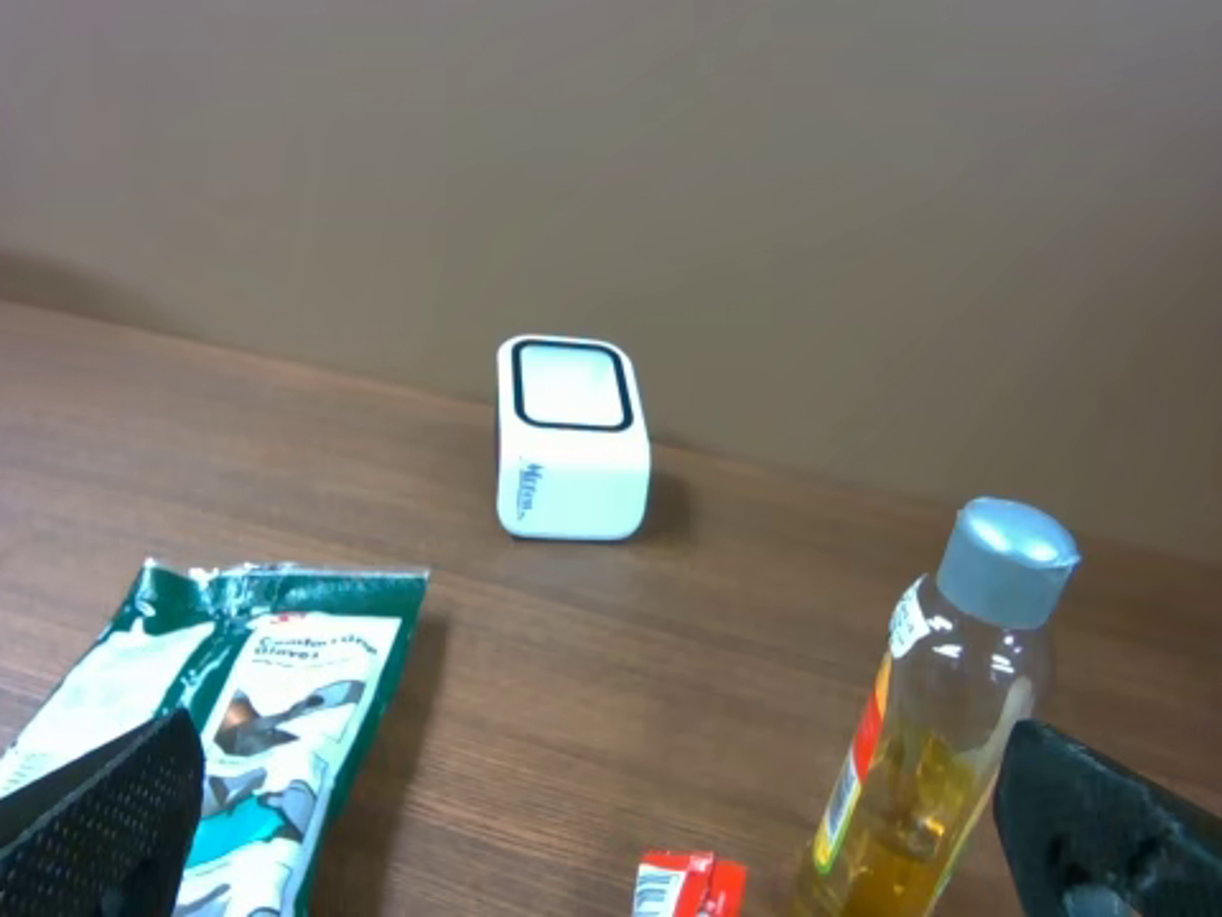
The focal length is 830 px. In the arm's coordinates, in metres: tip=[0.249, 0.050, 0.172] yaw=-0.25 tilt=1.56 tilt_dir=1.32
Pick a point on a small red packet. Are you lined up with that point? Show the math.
Small red packet: at (691, 882)
Spot straight below the gripper: below the image
Offset right in the image ≈ 0.049 m
Offset up in the image ≈ 0.100 m
Image right, in the arm's axes = (cos(yaw), sin(yaw)) = (cos(-0.25), sin(-0.25)) = (0.969, -0.247)
Image up, in the arm's axes = (-sin(yaw), cos(yaw)) = (0.247, 0.969)
Move = offset right * image right + offset up * image up = 0.049 * (0.969, -0.247) + 0.100 * (0.247, 0.969) = (0.072, 0.085) m
Goal = tip + move = (0.249, 0.050) + (0.072, 0.085) = (0.321, 0.135) m
Length of the move = sqrt(0.072^2 + 0.085^2) = 0.111 m
Lined up (within 0.02 m)? 0.111 >= 0.02, so no
